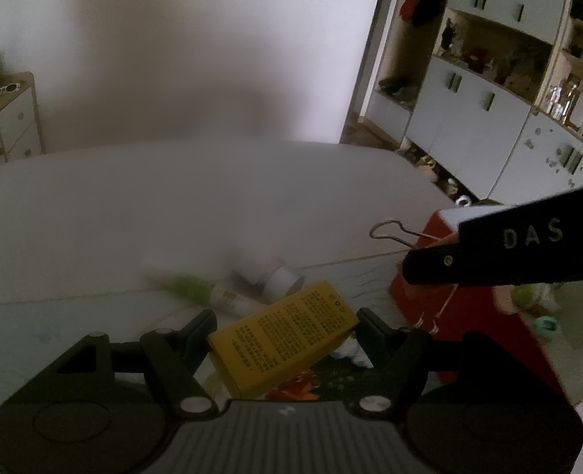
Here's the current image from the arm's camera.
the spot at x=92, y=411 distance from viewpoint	4.7 centimetres
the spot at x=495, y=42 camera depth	163.2 centimetres
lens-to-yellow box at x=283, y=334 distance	13.0 centimetres
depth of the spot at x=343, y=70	112.1 centimetres
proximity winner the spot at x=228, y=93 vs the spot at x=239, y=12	the spot at x=239, y=12
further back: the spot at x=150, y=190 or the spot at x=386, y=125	the spot at x=386, y=125
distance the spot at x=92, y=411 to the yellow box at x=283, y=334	9.2 centimetres
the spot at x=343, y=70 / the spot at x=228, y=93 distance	48.4 centimetres
